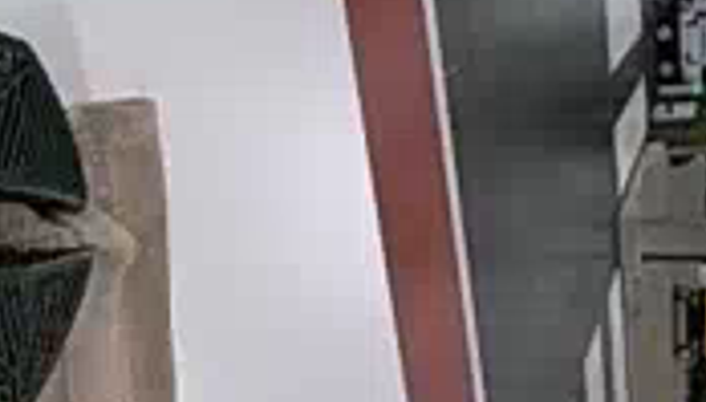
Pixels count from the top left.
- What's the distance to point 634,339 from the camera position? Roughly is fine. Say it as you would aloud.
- six hundred eighty-one centimetres
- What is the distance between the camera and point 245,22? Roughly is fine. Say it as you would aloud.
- thirty-four centimetres
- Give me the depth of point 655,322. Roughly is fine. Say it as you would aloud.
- seven hundred ninety-one centimetres
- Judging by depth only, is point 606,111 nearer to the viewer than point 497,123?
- no
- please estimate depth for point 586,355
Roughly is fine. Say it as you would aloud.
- five hundred twenty-nine centimetres
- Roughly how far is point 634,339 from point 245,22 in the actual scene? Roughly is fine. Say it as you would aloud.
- six hundred ninety-five centimetres
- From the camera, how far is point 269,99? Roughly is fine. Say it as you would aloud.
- thirty-six centimetres
